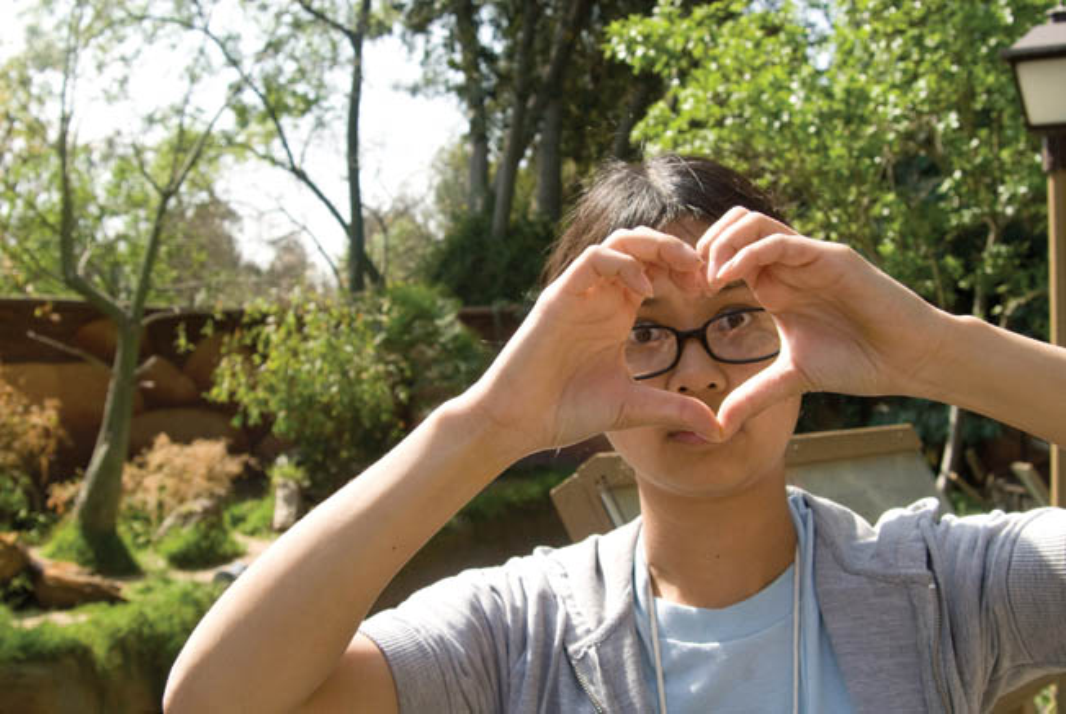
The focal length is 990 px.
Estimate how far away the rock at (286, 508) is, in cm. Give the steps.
Edges: (284, 478), (281, 532)
Actual size ≈ 38.4 cm
Apparent size = √((284 - 281)² + (532 - 478)²) = 54 px
Depth = focal length · actual size / apparent size = 990 · 38.4 / 54 = 704.0 cm
